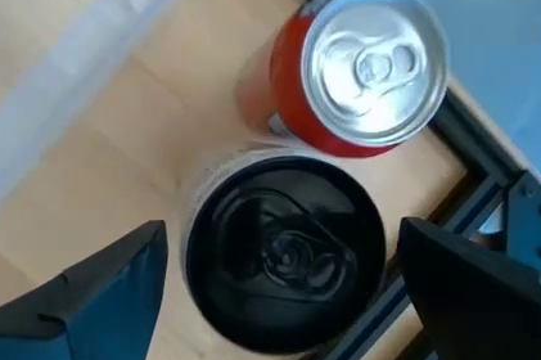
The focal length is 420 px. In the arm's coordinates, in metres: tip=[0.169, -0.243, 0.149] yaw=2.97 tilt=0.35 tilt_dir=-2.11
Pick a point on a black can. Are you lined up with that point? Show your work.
Black can: pixel (284, 251)
Where the gripper would land: (275, 240)
Offset right in the picture ≈ 0.002 m
Offset up in the picture ≈ -0.003 m
Picture right, in the arm's axes = (cos(yaw), sin(yaw)) = (cos(2.97), sin(2.97)) = (-0.985, 0.171)
Picture up, in the arm's axes = (-sin(yaw), cos(yaw)) = (-0.171, -0.985)
Move = offset right × picture right + offset up × picture up = 0.002 × (-0.985, 0.171) + (-0.003) × (-0.171, -0.985) = (-0.001, 0.003) m
Target = tip + move = (0.169, -0.243) + (-0.001, 0.003) = (0.168, -0.240) m
Length of the move = √((-0.001)² + 0.003²) = 0.003 m
Lined up (within 0.02 m)? 0.003 < 0.02, so yes
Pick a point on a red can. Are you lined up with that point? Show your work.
Red can: pixel (359, 64)
Where the gripper would land: (275, 240)
Offset right in the picture ≈ 0.033 m
Offset up in the picture ≈ 0.054 m
Picture right, in the arm's axes = (cos(yaw), sin(yaw)) = (cos(2.97), sin(2.97)) = (-0.985, 0.171)
Picture up, in the arm's axes = (-sin(yaw), cos(yaw)) = (-0.171, -0.985)
Move = offset right × picture right + offset up × picture up = 0.033 × (-0.985, 0.171) + 0.054 × (-0.171, -0.985) = (-0.042, -0.048) m
Target = tip + move = (0.169, -0.243) + (-0.042, -0.048) = (0.127, -0.291) m
Length of the move = √((-0.042)² + (-0.048)²) = 0.064 m
Lined up (within 0.02 m)? 0.064 ≥ 0.02, so no
